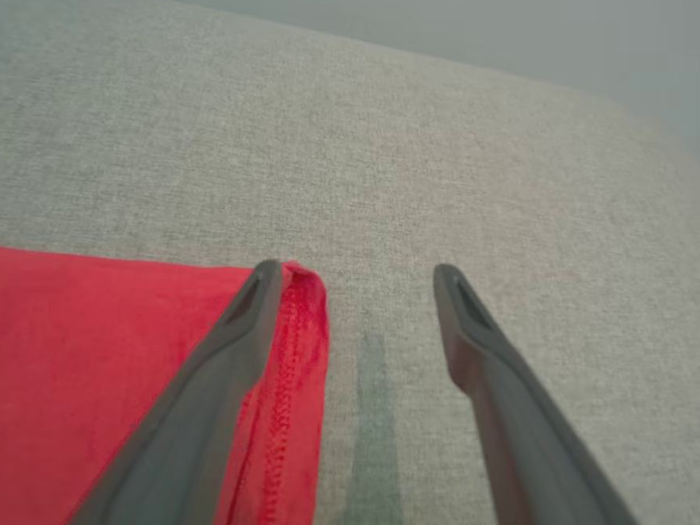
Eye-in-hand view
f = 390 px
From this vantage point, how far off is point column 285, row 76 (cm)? 21.8
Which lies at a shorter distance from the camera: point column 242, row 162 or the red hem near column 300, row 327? red hem near column 300, row 327
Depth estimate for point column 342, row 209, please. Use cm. 17.5
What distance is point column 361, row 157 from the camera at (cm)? 19.5
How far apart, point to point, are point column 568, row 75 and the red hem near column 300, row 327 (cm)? 59.6
